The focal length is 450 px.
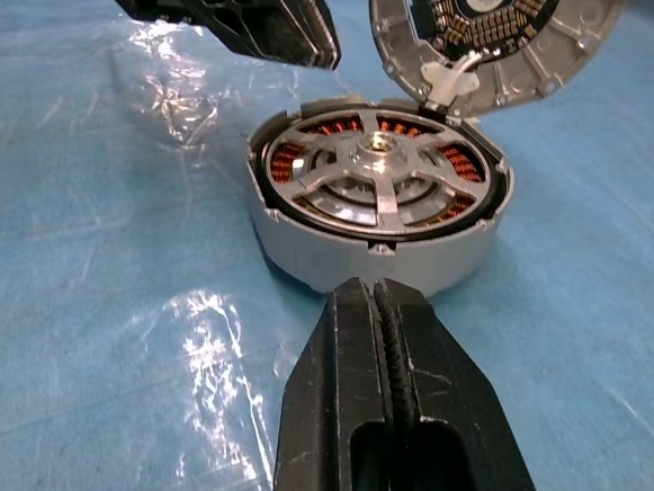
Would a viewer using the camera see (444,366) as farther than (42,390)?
No

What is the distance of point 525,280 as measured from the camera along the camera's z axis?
0.557 feet

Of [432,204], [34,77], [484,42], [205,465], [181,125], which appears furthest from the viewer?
[34,77]

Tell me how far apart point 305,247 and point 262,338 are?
3.3 centimetres

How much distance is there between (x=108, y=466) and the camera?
11.3cm

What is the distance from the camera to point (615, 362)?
148mm

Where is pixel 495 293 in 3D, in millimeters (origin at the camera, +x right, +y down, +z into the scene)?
(62, 18, 165)

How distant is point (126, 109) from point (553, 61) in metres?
0.211

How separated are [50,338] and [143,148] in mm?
112

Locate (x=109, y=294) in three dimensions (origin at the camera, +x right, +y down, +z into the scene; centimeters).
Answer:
(-7.5, 1.7, 15.2)

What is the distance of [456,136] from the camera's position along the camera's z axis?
0.170 metres

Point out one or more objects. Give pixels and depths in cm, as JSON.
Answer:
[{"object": "spoked rotor", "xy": [375, 180], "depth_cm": 14.9}]

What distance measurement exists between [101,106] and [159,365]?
17.7 cm

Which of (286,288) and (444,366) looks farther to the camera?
(286,288)

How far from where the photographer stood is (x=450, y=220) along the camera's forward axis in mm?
140

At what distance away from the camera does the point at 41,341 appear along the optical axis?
13.7 cm

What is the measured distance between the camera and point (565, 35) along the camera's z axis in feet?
0.521

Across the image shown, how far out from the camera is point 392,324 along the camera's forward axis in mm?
76
